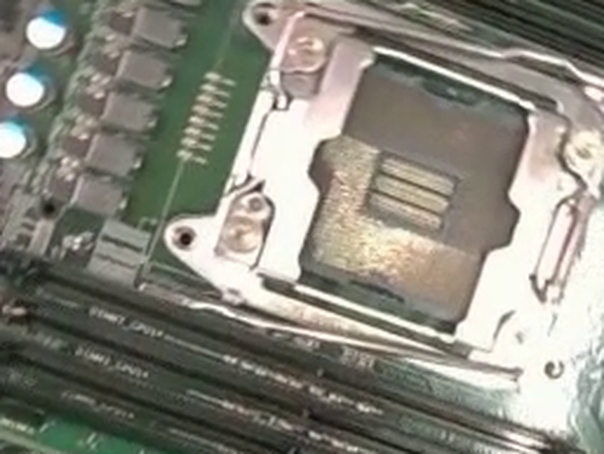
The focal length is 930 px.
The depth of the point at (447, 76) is 22.5 cm.
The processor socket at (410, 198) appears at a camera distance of 22.3 cm.
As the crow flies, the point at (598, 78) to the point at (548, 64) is 1.2 cm.
